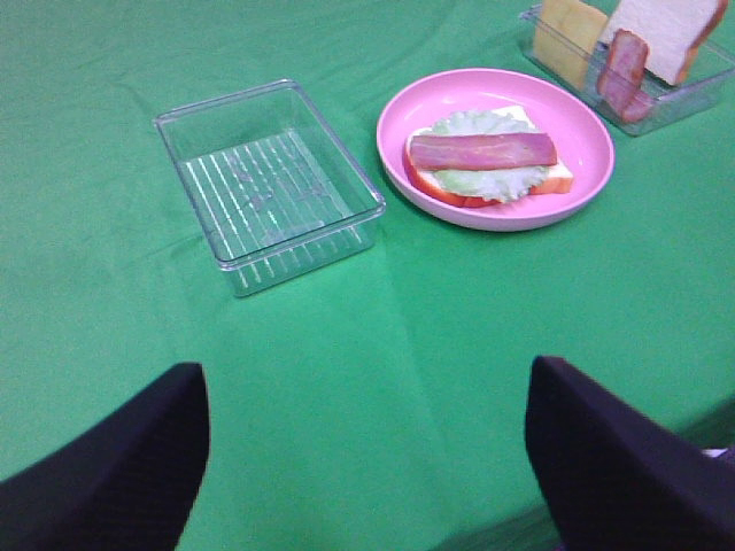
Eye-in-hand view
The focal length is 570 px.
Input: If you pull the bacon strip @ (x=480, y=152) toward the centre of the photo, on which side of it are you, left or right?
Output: left
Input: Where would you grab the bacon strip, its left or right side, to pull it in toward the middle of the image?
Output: left
